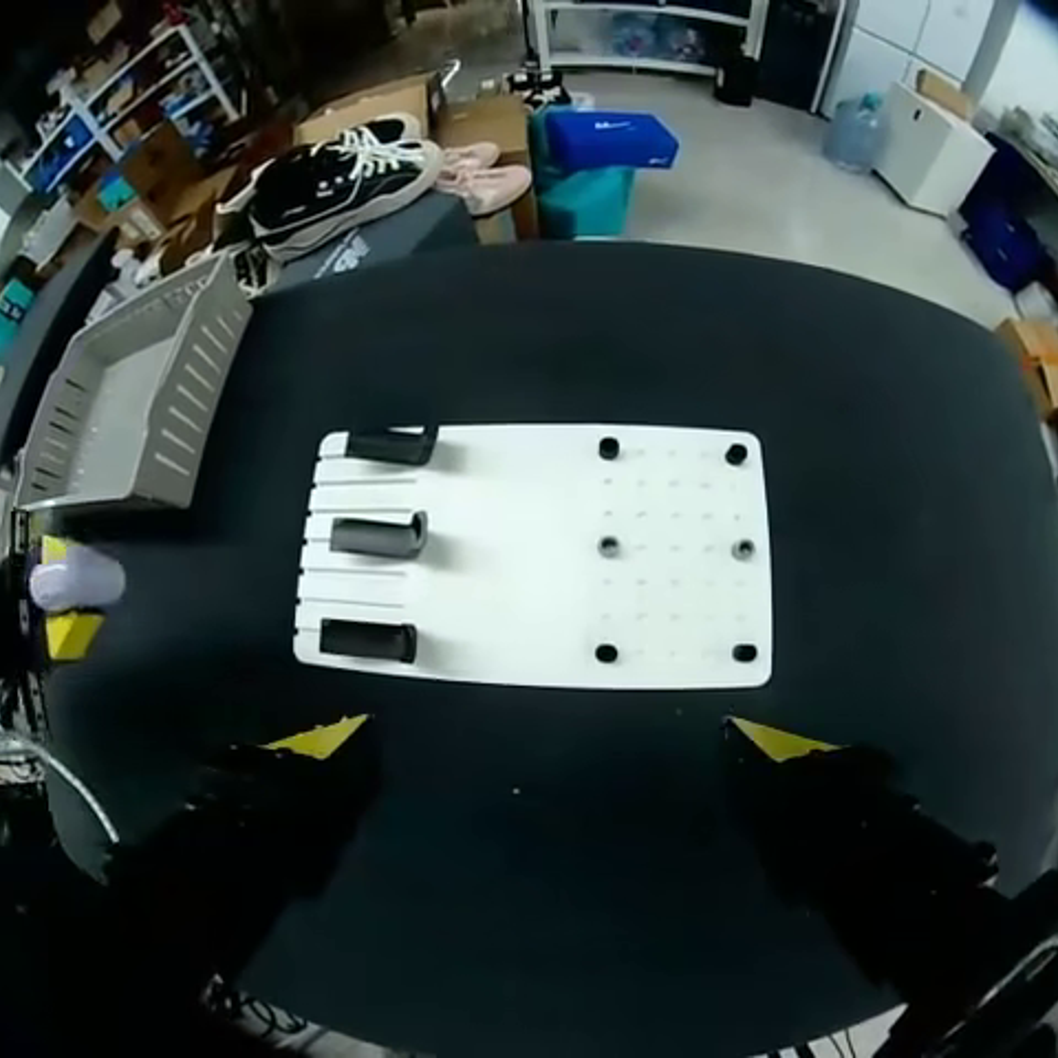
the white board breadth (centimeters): 15.7
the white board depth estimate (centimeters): 26.6
